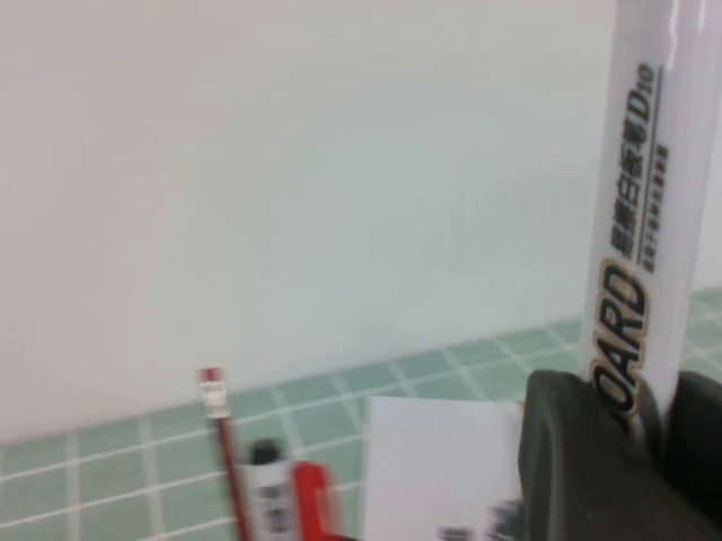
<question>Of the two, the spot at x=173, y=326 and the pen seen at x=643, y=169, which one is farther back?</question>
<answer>spot at x=173, y=326</answer>
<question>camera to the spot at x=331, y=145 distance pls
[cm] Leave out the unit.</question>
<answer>50.9</answer>
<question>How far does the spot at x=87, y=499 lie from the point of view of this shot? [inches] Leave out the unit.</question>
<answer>19.1</answer>
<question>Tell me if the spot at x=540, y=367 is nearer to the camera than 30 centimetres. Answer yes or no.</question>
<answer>No</answer>
